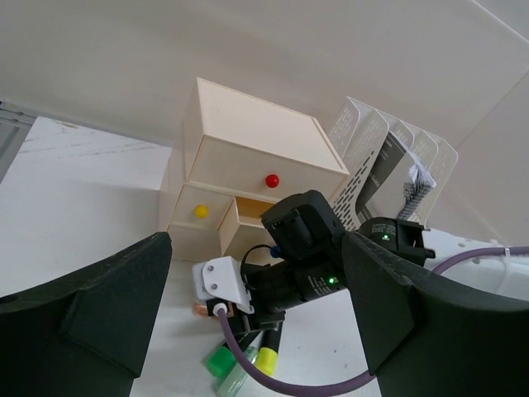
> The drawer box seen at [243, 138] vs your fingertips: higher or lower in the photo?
The drawer box seen at [243, 138] is higher in the photo.
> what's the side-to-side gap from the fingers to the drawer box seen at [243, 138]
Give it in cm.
Best guess: 2.4 cm to the left.
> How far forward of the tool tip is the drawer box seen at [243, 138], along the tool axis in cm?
24.8 cm in the pointing direction.
